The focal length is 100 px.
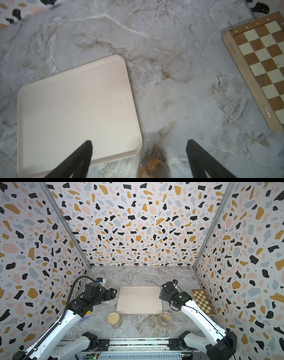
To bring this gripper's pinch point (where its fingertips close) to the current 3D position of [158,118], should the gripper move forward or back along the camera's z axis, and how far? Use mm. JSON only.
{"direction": "forward", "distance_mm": 173}

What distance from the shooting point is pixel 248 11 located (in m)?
0.279

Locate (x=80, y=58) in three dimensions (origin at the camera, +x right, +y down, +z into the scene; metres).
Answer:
(-0.200, -0.091, 0.334)

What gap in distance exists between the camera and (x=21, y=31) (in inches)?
15.61

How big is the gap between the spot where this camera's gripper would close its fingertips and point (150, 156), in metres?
0.199

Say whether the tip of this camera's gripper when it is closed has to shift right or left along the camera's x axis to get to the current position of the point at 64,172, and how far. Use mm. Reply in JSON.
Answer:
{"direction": "left", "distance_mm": 47}

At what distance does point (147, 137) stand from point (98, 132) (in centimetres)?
13.9

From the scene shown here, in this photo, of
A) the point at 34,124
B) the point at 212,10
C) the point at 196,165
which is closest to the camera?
the point at 196,165

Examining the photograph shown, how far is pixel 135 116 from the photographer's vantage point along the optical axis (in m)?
0.274

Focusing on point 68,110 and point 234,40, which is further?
point 68,110

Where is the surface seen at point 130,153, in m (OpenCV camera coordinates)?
(-0.025, 0.159, 0.258)

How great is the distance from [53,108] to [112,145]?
21.9 centimetres

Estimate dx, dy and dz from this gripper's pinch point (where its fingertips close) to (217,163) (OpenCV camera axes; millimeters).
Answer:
(51, -4, -30)

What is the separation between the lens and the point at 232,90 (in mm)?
253

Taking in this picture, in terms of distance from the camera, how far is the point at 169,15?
31.2 centimetres

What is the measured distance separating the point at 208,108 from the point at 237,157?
0.376 ft

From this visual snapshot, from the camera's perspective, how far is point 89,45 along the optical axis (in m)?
0.337

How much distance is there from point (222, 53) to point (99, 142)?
1.348ft

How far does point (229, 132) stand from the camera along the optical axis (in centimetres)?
23.9

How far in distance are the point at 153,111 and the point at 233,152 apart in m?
0.203

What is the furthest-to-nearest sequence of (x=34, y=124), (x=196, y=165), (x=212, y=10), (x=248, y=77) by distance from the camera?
1. (x=34, y=124)
2. (x=212, y=10)
3. (x=248, y=77)
4. (x=196, y=165)

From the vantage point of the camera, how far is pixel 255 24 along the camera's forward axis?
241 millimetres

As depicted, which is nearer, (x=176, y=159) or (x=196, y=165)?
(x=196, y=165)

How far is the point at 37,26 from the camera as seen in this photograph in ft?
1.273

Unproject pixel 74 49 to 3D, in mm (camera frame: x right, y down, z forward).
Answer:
(-226, -125, 344)

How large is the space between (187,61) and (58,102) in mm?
411
